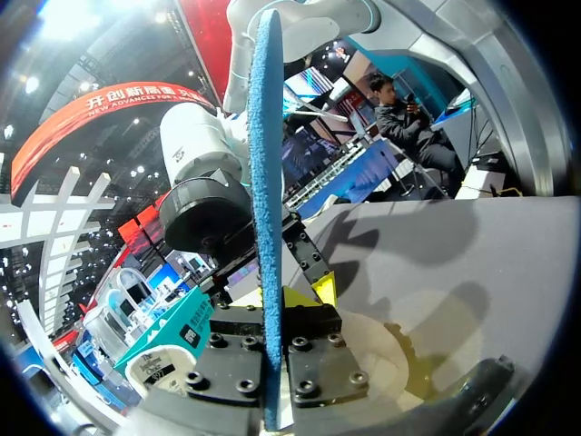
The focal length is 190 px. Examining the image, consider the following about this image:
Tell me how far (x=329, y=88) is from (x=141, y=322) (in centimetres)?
681.4

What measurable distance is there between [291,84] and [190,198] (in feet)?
9.097

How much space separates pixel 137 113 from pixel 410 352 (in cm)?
562.1

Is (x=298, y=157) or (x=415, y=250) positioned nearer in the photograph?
(x=415, y=250)

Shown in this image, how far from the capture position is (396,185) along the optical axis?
2391 millimetres

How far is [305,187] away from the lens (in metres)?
2.370

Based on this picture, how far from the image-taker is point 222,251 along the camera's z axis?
18.8 centimetres

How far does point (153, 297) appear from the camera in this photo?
456.4 cm

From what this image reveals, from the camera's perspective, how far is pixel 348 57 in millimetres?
3998

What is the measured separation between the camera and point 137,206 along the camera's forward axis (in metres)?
6.002

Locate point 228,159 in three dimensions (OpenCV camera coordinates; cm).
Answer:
(-6.6, -6.9, 21.5)

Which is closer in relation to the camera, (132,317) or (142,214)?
(132,317)

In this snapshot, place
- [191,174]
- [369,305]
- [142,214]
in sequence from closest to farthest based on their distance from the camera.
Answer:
[191,174], [369,305], [142,214]

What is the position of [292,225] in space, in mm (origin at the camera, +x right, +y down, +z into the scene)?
(8, 7, 166)

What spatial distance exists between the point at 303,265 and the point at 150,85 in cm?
481.7

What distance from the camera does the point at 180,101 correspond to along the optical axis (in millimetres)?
3572

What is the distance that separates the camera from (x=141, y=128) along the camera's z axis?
372.3cm

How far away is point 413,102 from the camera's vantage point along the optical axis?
1.048 m

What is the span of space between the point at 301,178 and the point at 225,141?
7.160 ft

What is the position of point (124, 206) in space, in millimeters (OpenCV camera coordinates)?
(-6014, -402, 5417)

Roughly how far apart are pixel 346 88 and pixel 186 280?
7731 mm

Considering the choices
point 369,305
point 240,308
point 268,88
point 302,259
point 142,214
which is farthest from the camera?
point 142,214

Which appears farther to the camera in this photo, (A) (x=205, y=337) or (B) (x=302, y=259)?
(A) (x=205, y=337)
